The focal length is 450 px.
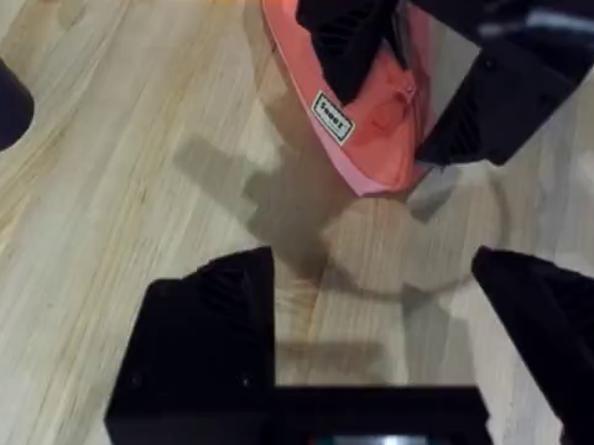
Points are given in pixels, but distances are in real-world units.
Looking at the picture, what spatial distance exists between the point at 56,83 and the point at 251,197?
0.193 m

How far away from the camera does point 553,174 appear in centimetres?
35.5

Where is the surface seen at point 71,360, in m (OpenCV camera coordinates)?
(-0.152, 0.093, 0.295)

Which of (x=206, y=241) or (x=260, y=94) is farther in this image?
(x=260, y=94)

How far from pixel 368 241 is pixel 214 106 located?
16.3cm

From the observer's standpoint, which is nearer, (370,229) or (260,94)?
(370,229)

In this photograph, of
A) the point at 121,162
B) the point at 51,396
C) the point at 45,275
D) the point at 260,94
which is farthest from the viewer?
the point at 260,94

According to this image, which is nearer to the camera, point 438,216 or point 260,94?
point 438,216

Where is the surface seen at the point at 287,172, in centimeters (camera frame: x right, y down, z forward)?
(-0.7, -3.8, 34.7)

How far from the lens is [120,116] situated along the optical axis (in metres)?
0.357

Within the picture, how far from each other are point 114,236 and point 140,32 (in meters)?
0.185

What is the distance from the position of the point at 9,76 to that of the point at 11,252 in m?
0.133

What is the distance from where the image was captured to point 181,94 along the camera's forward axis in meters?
0.366

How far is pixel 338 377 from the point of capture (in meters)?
0.300

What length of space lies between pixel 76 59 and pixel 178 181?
14.7cm

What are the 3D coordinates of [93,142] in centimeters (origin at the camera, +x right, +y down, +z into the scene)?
(-16.1, -6.3, 34.9)

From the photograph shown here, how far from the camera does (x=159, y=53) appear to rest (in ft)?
1.239

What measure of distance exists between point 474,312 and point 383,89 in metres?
0.164

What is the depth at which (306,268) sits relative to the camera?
12.69 inches

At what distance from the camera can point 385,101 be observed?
27.7 centimetres

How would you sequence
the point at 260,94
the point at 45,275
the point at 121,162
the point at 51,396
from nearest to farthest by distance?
the point at 51,396 → the point at 45,275 → the point at 121,162 → the point at 260,94

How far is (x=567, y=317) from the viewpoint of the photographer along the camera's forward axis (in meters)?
0.125

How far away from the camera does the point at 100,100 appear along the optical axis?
1.184 feet
